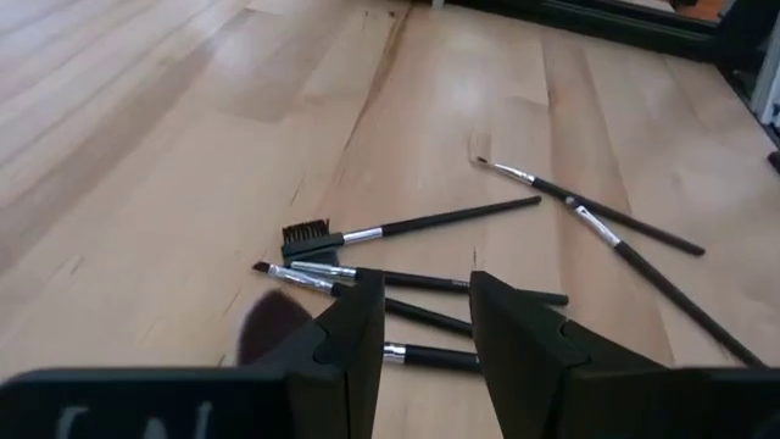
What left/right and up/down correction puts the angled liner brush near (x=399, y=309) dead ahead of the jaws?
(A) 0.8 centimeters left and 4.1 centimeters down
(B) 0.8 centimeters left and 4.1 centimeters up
A
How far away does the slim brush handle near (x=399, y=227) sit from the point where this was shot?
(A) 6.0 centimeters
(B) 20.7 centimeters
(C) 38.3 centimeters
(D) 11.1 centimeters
B
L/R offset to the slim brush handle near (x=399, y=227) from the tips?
0.7 centimeters left
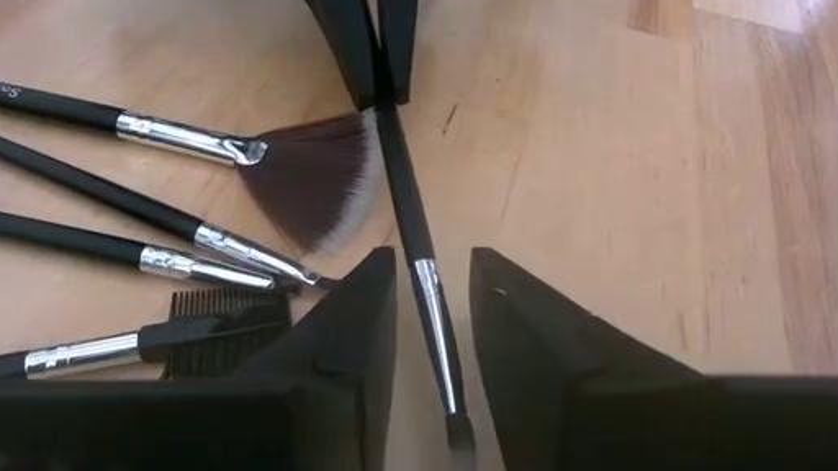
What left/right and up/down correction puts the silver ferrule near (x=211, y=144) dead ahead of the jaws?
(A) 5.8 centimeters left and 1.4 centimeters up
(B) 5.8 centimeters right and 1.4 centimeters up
A
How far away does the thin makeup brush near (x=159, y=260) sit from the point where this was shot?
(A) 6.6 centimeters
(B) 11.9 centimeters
B
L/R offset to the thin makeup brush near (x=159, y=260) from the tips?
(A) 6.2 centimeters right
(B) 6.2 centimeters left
B
